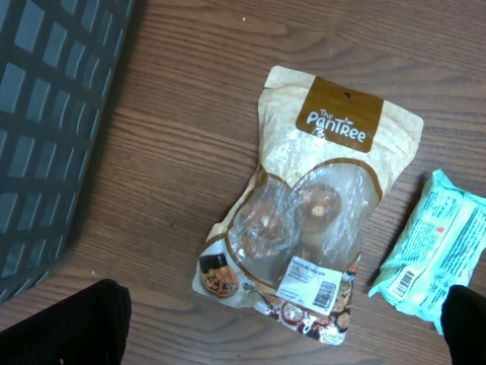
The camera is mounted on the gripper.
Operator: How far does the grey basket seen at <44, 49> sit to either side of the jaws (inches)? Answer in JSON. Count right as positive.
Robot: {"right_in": -5.5}
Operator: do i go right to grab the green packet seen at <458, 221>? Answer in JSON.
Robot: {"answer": true}
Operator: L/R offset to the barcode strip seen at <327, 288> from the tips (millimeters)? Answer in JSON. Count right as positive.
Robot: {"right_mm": 38}
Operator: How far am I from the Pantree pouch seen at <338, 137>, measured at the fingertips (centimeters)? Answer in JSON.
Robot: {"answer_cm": 20.9}
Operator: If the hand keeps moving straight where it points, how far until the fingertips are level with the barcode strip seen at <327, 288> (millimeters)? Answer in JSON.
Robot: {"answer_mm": 139}
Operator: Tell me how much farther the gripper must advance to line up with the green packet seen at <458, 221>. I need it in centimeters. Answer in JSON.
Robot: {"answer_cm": 16.9}
